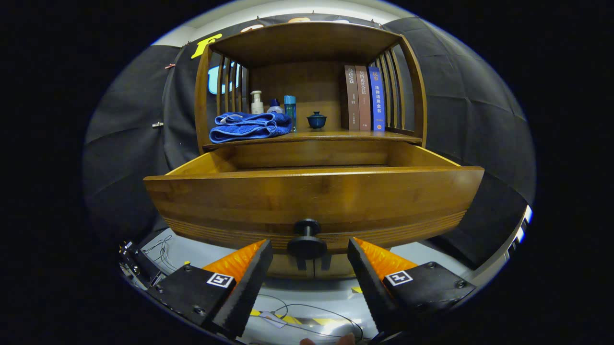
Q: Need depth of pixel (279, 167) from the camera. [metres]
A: Roughly 0.40 m.
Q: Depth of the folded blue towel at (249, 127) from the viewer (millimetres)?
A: 298 mm, roughly.
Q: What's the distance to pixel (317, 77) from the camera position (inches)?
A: About 20 in.
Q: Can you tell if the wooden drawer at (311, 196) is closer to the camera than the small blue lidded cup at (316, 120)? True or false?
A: true
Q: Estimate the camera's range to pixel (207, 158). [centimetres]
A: 30 cm or so.
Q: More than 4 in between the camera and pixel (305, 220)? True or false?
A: true
